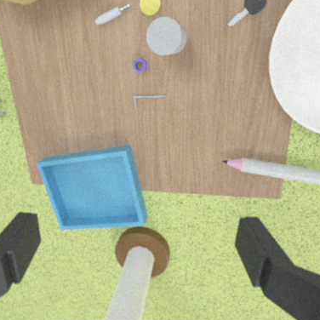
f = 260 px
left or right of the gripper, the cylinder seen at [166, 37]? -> right
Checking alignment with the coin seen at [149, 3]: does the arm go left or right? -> right
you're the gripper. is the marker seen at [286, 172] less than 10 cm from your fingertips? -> no
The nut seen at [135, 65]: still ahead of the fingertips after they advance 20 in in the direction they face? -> no
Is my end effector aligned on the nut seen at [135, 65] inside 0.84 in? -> no
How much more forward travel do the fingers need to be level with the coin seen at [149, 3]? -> 0.268 m
